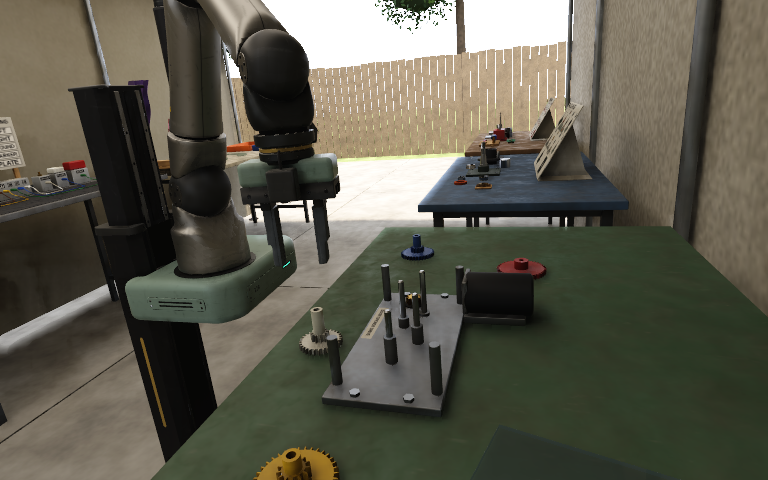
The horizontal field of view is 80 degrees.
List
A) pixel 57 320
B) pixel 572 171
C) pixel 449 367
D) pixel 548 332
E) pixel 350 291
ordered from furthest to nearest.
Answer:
pixel 57 320, pixel 572 171, pixel 350 291, pixel 548 332, pixel 449 367

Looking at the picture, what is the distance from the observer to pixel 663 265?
2.582ft

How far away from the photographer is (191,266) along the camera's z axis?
903 mm

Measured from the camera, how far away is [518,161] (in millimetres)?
2228

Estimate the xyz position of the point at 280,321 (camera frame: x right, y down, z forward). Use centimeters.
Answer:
(-59.1, 46.5, 262.8)

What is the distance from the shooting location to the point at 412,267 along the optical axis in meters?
0.88

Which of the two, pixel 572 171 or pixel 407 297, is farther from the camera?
pixel 572 171

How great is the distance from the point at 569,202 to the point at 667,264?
0.65 m

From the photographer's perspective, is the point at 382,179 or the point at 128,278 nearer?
the point at 128,278

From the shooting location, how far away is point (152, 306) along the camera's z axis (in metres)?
0.91

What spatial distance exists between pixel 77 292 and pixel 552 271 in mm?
3277

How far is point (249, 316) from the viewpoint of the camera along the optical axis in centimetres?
272.5

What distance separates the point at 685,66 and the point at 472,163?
3.752 ft

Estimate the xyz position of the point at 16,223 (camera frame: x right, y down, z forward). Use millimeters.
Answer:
(-2156, -97, 2700)

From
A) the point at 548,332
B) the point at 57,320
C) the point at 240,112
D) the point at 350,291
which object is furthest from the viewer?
the point at 240,112

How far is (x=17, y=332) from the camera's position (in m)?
2.78

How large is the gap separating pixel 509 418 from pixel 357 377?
0.565ft

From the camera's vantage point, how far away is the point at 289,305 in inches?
111.28

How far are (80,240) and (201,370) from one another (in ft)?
8.42

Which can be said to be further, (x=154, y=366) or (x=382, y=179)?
(x=382, y=179)

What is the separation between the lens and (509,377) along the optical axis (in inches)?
20.54

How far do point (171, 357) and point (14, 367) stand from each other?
6.624 ft

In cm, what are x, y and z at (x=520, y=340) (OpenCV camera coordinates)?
(17.7, 13.0, 59.5)
